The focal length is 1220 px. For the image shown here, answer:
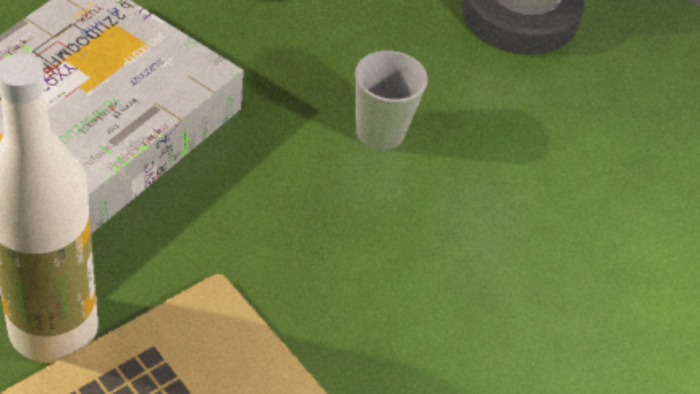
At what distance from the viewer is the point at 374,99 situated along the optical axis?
112.6 cm

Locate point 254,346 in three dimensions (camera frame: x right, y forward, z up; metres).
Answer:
(-0.079, 1.013, -0.124)

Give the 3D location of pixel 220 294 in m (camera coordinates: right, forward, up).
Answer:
(-0.110, 1.042, -0.084)

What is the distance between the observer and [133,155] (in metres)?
1.074

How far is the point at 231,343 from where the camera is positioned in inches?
39.84

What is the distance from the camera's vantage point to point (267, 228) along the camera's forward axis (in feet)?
3.640

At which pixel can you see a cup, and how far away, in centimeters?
(387, 81), 118.6 centimeters

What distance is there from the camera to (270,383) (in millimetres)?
992

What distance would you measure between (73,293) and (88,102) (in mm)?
241

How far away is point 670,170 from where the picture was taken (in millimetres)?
1211

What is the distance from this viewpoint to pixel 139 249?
107.7 cm

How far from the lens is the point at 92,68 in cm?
113.8

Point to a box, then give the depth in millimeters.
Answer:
[97, 105], 1108 millimeters
